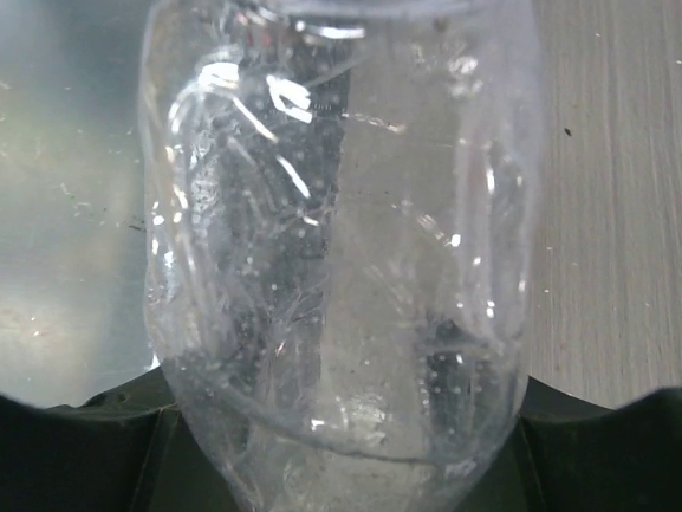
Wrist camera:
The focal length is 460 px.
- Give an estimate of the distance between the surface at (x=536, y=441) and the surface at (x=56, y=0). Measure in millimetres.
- 545 millimeters
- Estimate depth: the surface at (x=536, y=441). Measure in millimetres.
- 57 millimeters
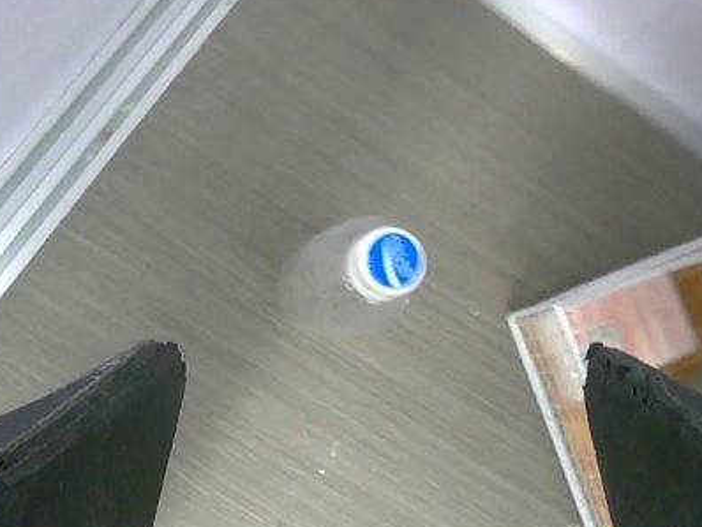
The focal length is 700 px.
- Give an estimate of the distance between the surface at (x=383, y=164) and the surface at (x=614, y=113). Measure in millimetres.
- 210 millimeters
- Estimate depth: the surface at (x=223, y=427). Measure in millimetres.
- 479 millimeters
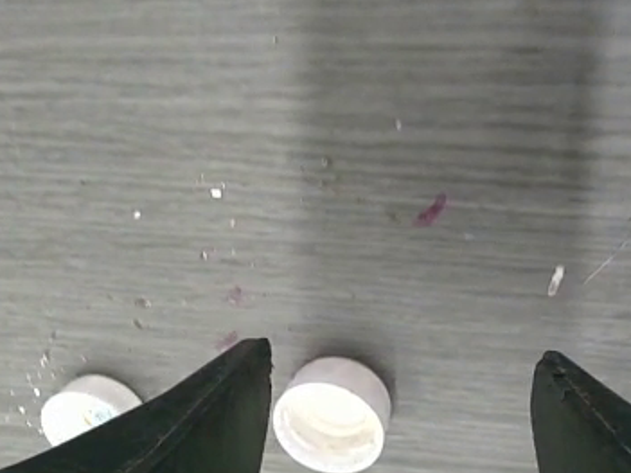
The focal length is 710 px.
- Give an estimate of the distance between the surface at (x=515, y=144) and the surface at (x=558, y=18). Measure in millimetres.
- 28 millimeters
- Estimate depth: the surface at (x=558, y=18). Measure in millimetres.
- 144 millimeters
